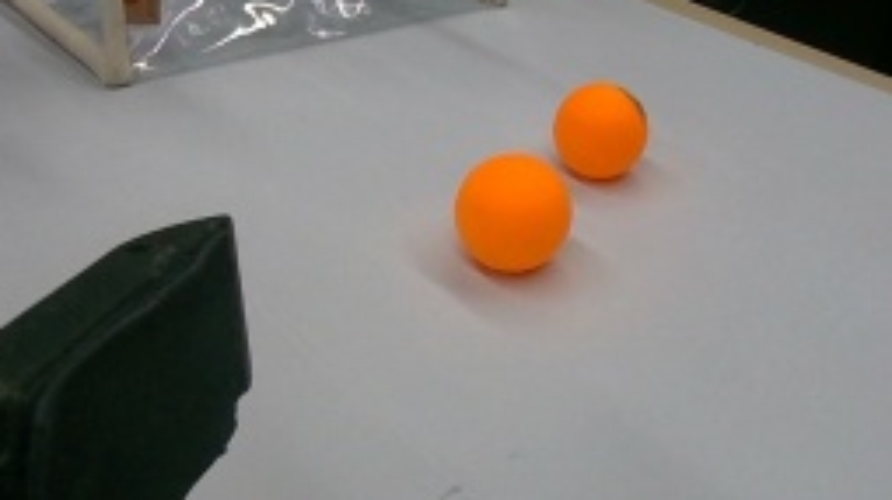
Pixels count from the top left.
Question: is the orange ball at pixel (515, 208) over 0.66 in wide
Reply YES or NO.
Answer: YES

